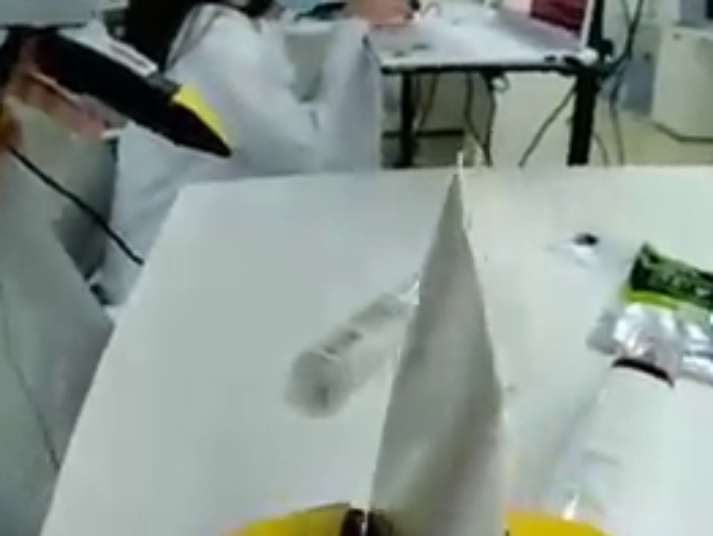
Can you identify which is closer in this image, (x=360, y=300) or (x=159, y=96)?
(x=159, y=96)

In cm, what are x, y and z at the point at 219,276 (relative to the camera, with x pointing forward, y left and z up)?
(44.4, 10.8, -0.7)

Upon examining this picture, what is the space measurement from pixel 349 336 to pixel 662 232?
1.149 ft

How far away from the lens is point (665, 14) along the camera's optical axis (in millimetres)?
3664

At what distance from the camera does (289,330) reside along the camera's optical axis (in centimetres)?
38.1

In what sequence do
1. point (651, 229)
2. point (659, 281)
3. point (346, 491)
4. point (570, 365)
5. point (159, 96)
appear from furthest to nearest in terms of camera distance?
point (651, 229) → point (659, 281) → point (570, 365) → point (159, 96) → point (346, 491)

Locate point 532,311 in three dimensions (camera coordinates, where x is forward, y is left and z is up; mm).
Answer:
(390, -123, -31)

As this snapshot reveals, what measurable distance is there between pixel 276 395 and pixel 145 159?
1.909 ft

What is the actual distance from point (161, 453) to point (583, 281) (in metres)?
0.325

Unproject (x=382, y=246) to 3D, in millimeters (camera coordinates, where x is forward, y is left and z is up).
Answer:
(482, -22, 18)

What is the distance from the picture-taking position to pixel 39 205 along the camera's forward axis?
0.358 metres

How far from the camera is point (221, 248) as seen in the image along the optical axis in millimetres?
486

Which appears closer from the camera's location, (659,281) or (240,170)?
(659,281)

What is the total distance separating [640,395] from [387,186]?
1.306 feet

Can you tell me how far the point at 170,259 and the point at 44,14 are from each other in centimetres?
24.3

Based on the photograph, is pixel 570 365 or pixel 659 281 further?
pixel 659 281

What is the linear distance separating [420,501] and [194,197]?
55.8 centimetres

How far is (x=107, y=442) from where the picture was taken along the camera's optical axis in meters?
0.288

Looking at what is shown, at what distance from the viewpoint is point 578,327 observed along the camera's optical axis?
1.216 ft

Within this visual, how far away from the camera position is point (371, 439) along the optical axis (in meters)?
0.293

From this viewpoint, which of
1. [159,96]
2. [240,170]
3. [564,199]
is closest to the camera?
[159,96]

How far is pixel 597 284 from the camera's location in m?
0.418

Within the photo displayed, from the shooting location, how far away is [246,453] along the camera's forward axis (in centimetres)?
28.5
